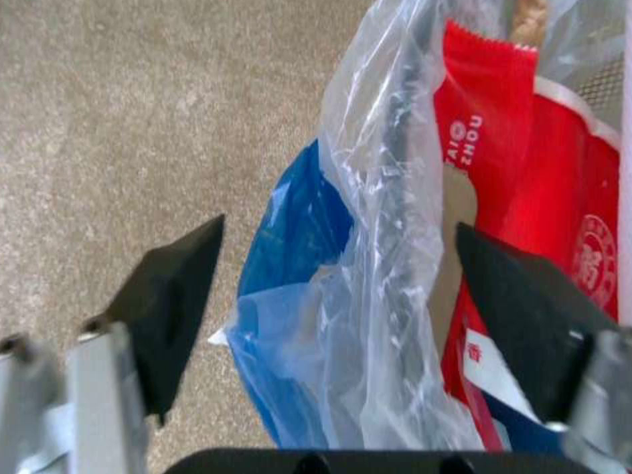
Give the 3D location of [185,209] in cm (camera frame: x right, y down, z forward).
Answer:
(-14.0, -2.2, 35.4)

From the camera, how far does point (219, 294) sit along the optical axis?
341 millimetres

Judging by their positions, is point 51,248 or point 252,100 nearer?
point 51,248

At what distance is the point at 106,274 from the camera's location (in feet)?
1.064

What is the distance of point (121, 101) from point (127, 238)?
0.123m

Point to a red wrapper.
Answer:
[485,123]

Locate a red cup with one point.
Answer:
(586, 223)

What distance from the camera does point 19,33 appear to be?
1.189ft

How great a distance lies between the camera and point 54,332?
1.000 feet

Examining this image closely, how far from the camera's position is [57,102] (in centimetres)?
35.4

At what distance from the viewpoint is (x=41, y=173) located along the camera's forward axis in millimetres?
334

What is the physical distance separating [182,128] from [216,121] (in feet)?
0.127

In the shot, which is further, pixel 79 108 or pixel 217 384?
pixel 79 108

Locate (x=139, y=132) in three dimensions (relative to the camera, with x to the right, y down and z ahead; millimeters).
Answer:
(-196, -87, 363)

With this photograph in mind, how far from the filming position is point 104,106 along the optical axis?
36.2cm

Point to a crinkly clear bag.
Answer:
(385, 276)

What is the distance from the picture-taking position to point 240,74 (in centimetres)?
40.2

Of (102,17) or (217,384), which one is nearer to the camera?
(217,384)

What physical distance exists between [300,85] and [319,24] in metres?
0.079

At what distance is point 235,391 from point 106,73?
30.4 centimetres
